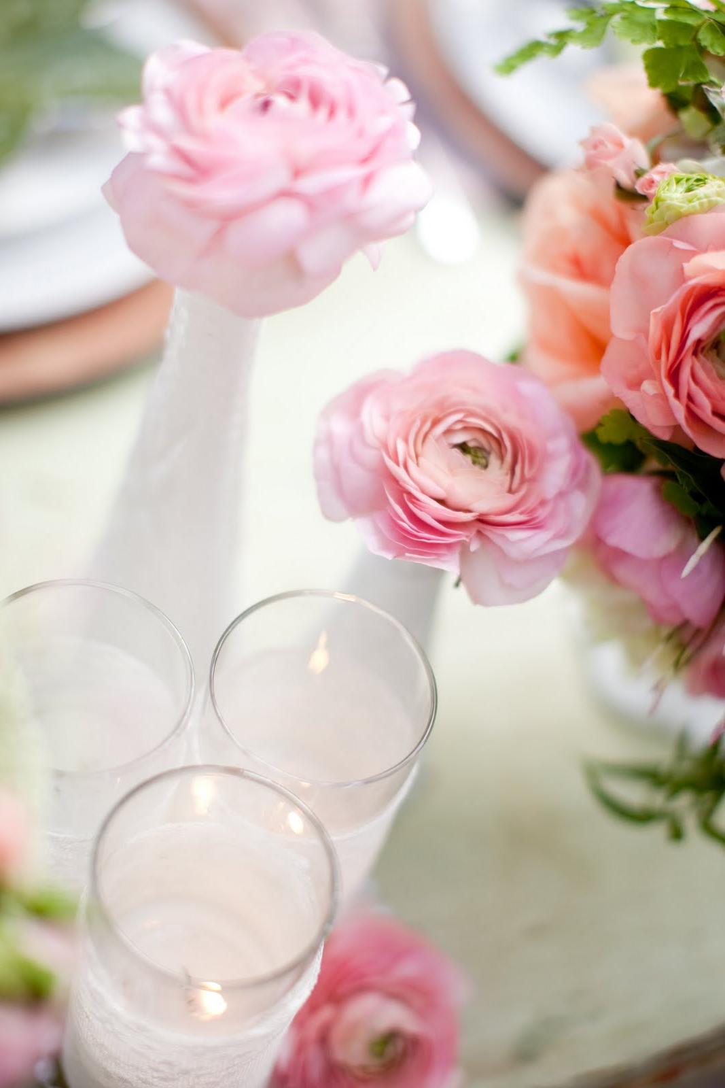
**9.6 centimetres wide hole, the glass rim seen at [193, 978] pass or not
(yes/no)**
Yes

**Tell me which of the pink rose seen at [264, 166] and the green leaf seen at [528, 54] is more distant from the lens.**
The green leaf

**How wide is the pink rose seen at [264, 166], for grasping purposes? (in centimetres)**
7.4 centimetres

